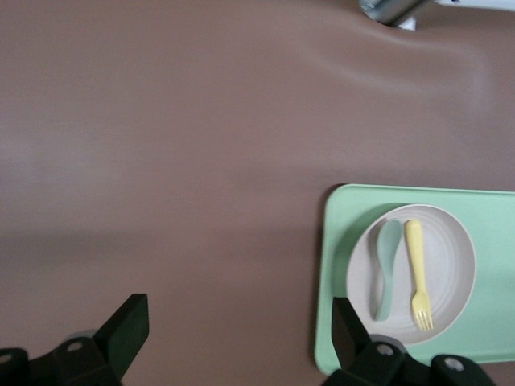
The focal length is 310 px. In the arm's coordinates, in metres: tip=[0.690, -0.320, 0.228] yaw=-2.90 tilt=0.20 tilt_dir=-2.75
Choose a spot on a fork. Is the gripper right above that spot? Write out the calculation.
Fork: pixel (421, 305)
Where the gripper would land: (215, 237)
Error right in the picture ≈ 0.279 m
Error up in the picture ≈ -0.109 m
Picture right, in the arm's axes = (cos(yaw), sin(yaw)) = (cos(-2.90), sin(-2.90)) = (-0.971, -0.239)
Picture up, in the arm's axes = (-sin(yaw), cos(yaw)) = (0.239, -0.971)
Move = error right · picture right + error up · picture up = 0.279 · (-0.971, -0.239) + (-0.109) · (0.239, -0.971) = (-0.297, 0.039) m
Target = tip + move = (0.690, -0.320) + (-0.297, 0.039) = (0.393, -0.281) m
Distance to move = √((-0.297)² + 0.039²) = 0.300 m
Lined up (within 0.02 m)? 0.300 ≥ 0.02, so no
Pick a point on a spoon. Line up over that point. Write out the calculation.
Spoon: pixel (390, 232)
Where the gripper would land: (215, 237)
Error right in the picture ≈ 0.229 m
Error up in the picture ≈ -0.004 m
Picture right, in the arm's axes = (cos(yaw), sin(yaw)) = (cos(-2.90), sin(-2.90)) = (-0.971, -0.239)
Picture up, in the arm's axes = (-sin(yaw), cos(yaw)) = (0.239, -0.971)
Move = error right · picture right + error up · picture up = 0.229 · (-0.971, -0.239) + (-0.004) · (0.239, -0.971) = (-0.223, -0.051) m
Target = tip + move = (0.690, -0.320) + (-0.223, -0.051) = (0.467, -0.371) m
Distance to move = √((-0.223)² + (-0.051)²) = 0.229 m
Lined up before the move (within 0.02 m)? 0.229 ≥ 0.02, so no
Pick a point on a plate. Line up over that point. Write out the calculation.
Plate: pixel (449, 255)
Where the gripper would land: (215, 237)
Error right in the picture ≈ 0.324 m
Error up in the picture ≈ -0.042 m
Picture right, in the arm's axes = (cos(yaw), sin(yaw)) = (cos(-2.90), sin(-2.90)) = (-0.971, -0.239)
Picture up, in the arm's axes = (-sin(yaw), cos(yaw)) = (0.239, -0.971)
Move = error right · picture right + error up · picture up = 0.324 · (-0.971, -0.239) + (-0.042) · (0.239, -0.971) = (-0.325, -0.037) m
Target = tip + move = (0.690, -0.320) + (-0.325, -0.037) = (0.365, -0.357) m
Distance to move = √((-0.325)² + (-0.037)²) = 0.327 m
Lined up before the move (within 0.02 m)? 0.327 ≥ 0.02, so no
